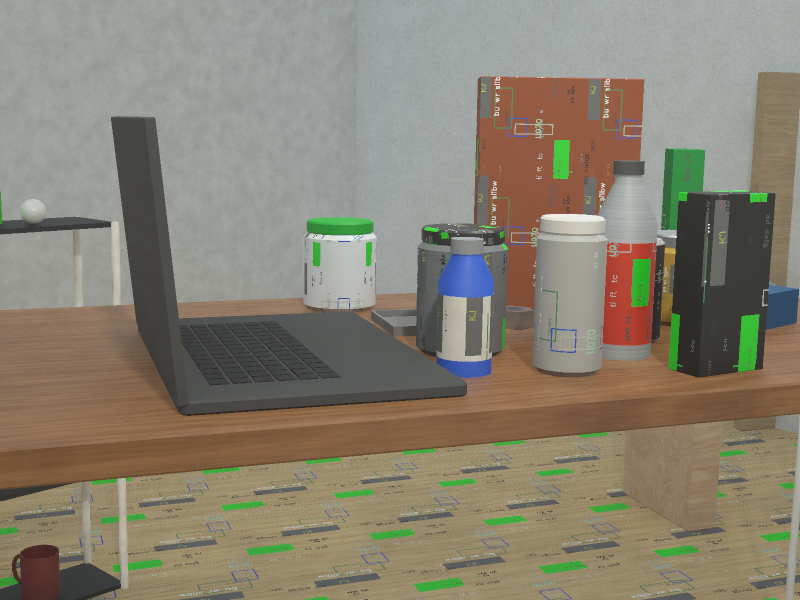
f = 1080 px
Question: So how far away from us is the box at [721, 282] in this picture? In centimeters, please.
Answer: 99cm

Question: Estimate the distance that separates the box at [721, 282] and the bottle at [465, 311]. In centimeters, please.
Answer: 24cm

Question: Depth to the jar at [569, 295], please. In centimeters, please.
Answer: 97cm

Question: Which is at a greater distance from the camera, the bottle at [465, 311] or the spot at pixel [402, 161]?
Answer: the spot at pixel [402, 161]

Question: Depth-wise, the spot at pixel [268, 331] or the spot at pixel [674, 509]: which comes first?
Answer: the spot at pixel [268, 331]

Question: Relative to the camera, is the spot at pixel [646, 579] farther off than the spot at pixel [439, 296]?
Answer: yes

